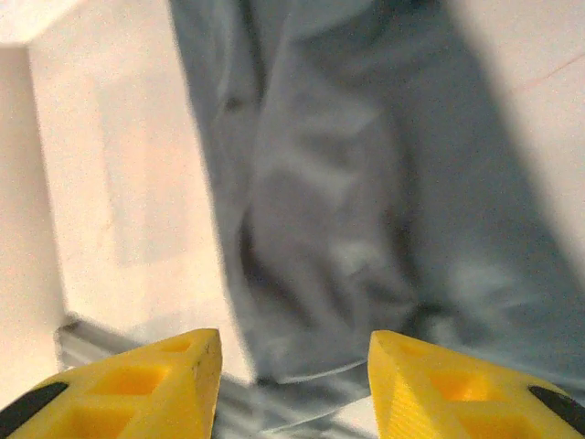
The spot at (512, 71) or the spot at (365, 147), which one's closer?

spot at (512, 71)

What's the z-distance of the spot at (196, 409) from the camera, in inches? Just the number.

2.9

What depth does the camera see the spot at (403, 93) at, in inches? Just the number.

8.0

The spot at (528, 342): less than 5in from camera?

nope

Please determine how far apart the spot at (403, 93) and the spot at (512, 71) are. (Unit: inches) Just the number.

2.1

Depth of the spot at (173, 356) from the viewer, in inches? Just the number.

3.0

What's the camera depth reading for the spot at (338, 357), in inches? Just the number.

9.9

